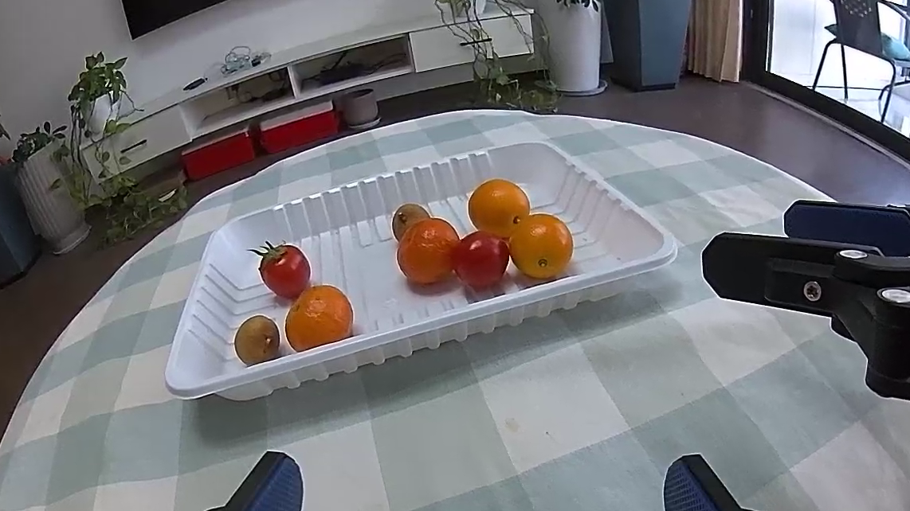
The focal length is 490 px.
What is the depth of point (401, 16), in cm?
207.2
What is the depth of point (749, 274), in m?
0.12
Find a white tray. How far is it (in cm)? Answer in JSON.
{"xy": [339, 230], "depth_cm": 36.6}
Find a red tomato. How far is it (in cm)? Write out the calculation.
Location: (481, 259)
Endpoints: (481, 232), (481, 288)
Apparent size = 288 - 232 = 56 px
Physical size ≈ 3.2 cm
Depth = focal length × physical size / apparent size = 490 × 3.2 / 56 = 28.0 cm
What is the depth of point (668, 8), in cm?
192.6
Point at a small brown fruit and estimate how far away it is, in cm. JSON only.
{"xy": [256, 337], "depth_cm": 24.2}
